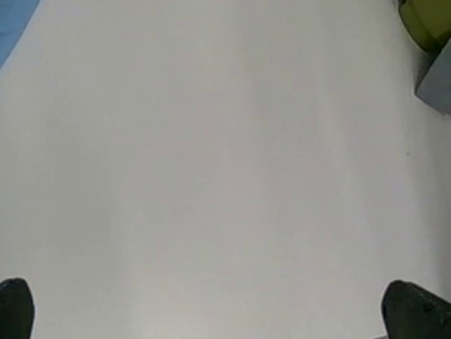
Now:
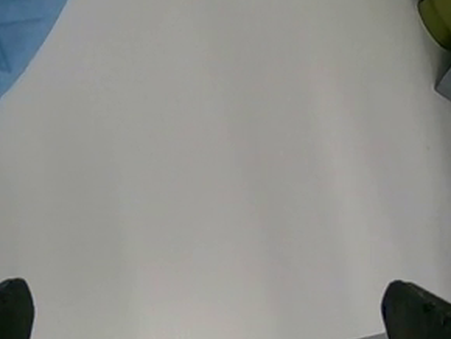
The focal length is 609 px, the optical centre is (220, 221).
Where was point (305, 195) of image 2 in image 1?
[281, 204]
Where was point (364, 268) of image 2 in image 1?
[342, 277]
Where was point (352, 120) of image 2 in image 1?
[330, 127]
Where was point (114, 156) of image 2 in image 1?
[83, 170]
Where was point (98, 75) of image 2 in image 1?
[67, 88]
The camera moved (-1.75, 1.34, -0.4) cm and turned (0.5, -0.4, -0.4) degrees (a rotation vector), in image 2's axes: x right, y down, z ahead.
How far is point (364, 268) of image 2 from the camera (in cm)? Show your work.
In image 1: (342, 277)
Lens distortion: small
Corrected for the turn = (342, 277) rotated by (-0.5, 0.4, 0.4) degrees = (346, 283)
Parallax in x = 346 - 364 = -18 px
Pixels from centre = 346 - 220 = 126 px
Depth = (focal length * move right - pixels from centre * move ahead) / parallax = (609 * (-1.75) - 126 * (-0.4)) / (-18) = (-1065.75 - (-50.4)) / (-18) = -1015.35 / (-18) = 56.4 cm
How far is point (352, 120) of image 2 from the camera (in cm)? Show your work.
In image 1: (330, 127)
Lens distortion: small
Corrected for the turn = (330, 127) rotated by (-0.5, 0.4, 0.4) degrees = (335, 133)
Parallax in x = 335 - 352 = -17 px
Pixels from centre = 335 - 220 = 115 px
Depth = (focal length * move right - pixels from centre * move ahead) / parallax = (609 * (-1.75) - 115 * (-0.4)) / (-17) = (-1065.75 - (-46)) / (-17) = -1019.75 / (-17) = 60.0 cm
